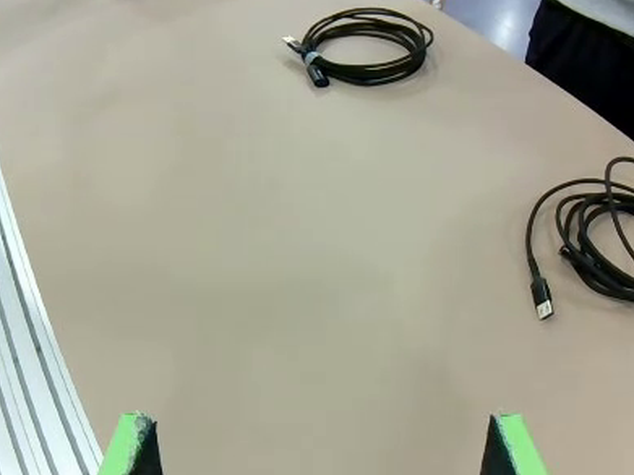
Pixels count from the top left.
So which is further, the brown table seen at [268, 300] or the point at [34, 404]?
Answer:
point at [34, 404]
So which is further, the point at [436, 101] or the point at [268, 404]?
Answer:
point at [436, 101]
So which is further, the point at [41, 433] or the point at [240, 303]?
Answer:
point at [41, 433]
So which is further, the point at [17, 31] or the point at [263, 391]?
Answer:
point at [17, 31]
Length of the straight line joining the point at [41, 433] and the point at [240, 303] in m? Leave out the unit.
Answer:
0.281
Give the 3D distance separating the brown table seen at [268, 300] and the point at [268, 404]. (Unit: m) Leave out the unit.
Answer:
0.089
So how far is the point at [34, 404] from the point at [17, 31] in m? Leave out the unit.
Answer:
0.594
